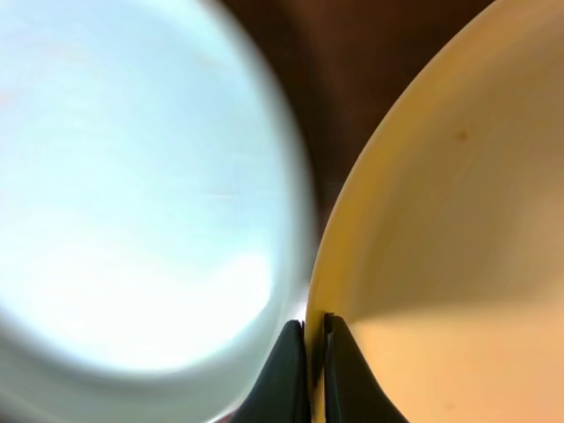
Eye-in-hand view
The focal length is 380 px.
What's the camera depth reading for the point at (313, 355) in cm? 7.9 cm.
Depth of the point at (357, 148) from the viewer in cm? 10.8 cm.
Is it the point at (37, 364) or the point at (154, 186) that's farther from the camera? That would be the point at (37, 364).
Tell me if the point at (516, 252) is farther away than the point at (37, 404). (yes/no) no
Please compute the straight-line distance between the point at (37, 364) and the point at (154, 186). Use cm. It comes to 10.2 cm.
Between the point at (313, 355) and the point at (37, 404), how far is it in cm? Just about 15.6 cm.
How far into the scene is the point at (280, 268), counting from the camera in cm? The point at (280, 268) sits about 12.5 cm away.
